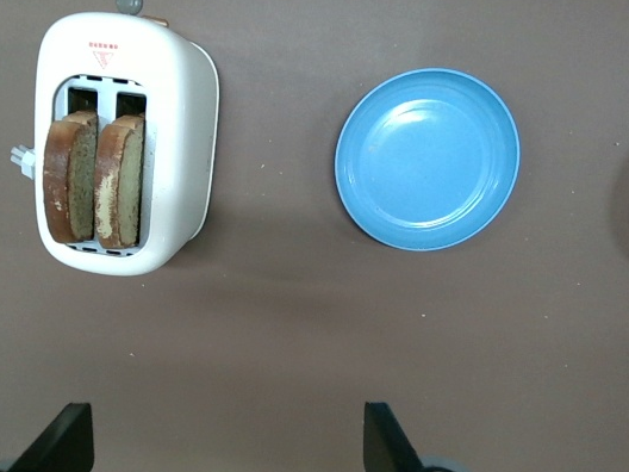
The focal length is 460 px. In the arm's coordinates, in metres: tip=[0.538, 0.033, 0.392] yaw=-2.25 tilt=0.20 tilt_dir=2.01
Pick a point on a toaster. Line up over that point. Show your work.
Toaster: at (181, 143)
Going straight down, the gripper lands at: (279, 198)
Offset right in the image ≈ -0.076 m
Offset up in the image ≈ 0.076 m
Image right, in the arm's axes = (cos(yaw), sin(yaw)) = (cos(-2.25), sin(-2.25)) = (-0.628, -0.778)
Image up, in the arm's axes = (-sin(yaw), cos(yaw)) = (0.778, -0.628)
Move = offset right · image right + offset up · image up = -0.076 · (-0.628, -0.778) + 0.076 · (0.778, -0.628) = (0.107, 0.011) m
Target = tip + move = (0.538, 0.033) + (0.107, 0.011) = (0.645, 0.044) m
Distance to move = √(0.107² + 0.011²) = 0.108 m
Already lined up (within 0.02 m)? 0.108 ≥ 0.02, so no
